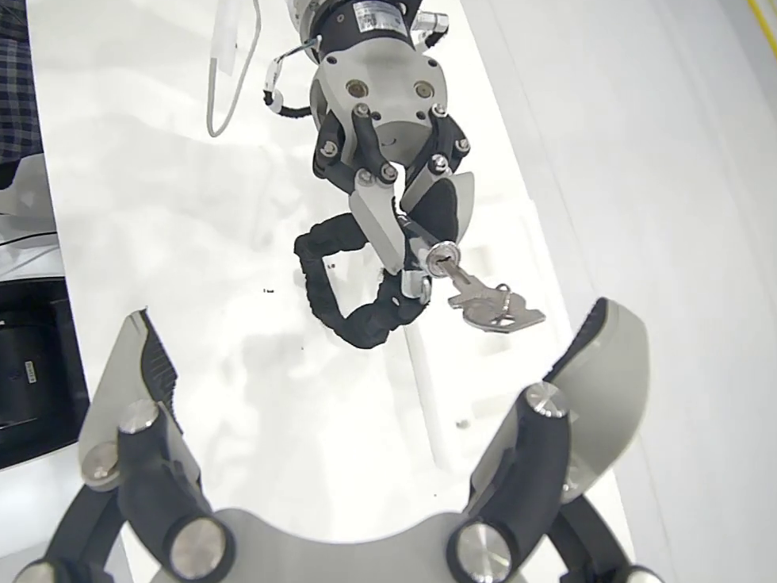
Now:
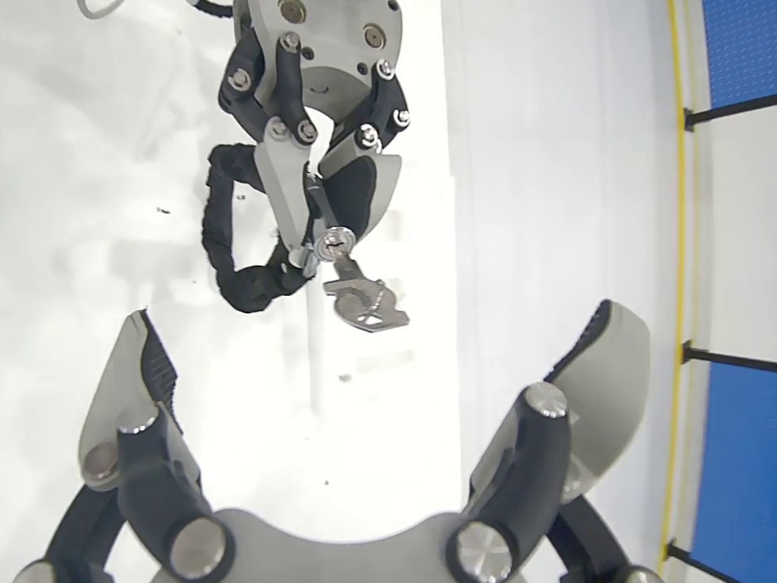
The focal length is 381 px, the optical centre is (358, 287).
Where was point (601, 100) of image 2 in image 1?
[690, 86]
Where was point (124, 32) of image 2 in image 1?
[226, 155]
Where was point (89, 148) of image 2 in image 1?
[213, 250]
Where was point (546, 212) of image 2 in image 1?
[663, 216]
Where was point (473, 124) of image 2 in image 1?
[552, 150]
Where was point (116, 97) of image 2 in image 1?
[227, 206]
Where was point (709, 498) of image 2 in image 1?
out of view
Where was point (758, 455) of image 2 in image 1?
out of view
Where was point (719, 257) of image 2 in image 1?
out of view
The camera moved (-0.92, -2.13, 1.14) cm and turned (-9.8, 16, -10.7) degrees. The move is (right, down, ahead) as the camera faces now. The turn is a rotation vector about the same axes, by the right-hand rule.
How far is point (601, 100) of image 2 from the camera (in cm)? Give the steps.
Match in image 1: (690, 86)
Lens distortion: too large to triangulate
Estimated depth ≈ 181.8 cm
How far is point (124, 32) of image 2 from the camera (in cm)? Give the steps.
Match in image 1: (226, 155)
Lens distortion: too large to triangulate
Estimated depth ≈ 35.5 cm
